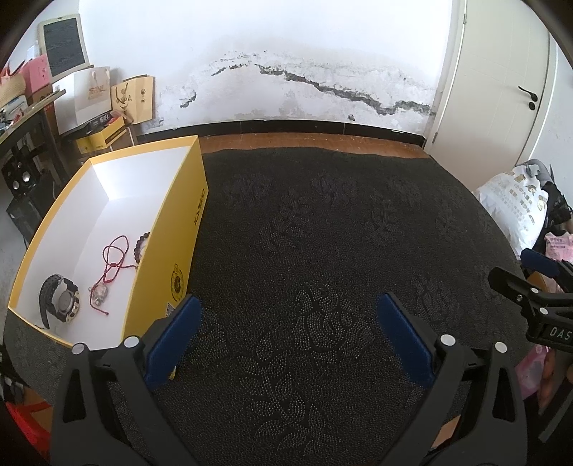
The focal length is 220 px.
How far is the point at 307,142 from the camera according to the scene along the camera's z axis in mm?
1456

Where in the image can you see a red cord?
[112,264]

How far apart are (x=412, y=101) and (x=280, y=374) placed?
78.33 inches

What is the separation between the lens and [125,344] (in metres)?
0.058

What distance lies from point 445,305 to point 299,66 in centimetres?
154.6

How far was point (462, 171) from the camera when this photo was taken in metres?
1.224

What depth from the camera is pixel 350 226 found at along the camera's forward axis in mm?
332

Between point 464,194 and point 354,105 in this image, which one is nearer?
point 464,194

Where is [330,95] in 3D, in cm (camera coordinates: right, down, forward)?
(31.3, -99.3, 135.6)

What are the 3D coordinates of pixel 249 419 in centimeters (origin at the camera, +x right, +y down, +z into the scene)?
(-3.7, 18.4, 15.4)

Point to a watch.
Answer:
(58,299)

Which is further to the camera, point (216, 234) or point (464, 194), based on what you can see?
point (464, 194)

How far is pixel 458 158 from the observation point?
1.239 m

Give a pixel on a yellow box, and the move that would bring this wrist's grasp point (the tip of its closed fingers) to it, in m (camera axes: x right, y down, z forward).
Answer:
(162, 229), offset (-0.119, -0.037, 0.055)

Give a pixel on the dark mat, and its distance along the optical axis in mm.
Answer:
[322,251], 298 mm

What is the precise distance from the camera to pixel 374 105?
141.2 cm

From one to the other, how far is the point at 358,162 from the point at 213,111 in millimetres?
1332

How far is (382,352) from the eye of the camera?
205 millimetres

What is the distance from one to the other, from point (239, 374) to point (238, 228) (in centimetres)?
20.1

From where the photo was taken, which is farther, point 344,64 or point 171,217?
point 344,64

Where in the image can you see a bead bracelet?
(140, 246)

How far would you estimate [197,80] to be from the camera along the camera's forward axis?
1154 millimetres
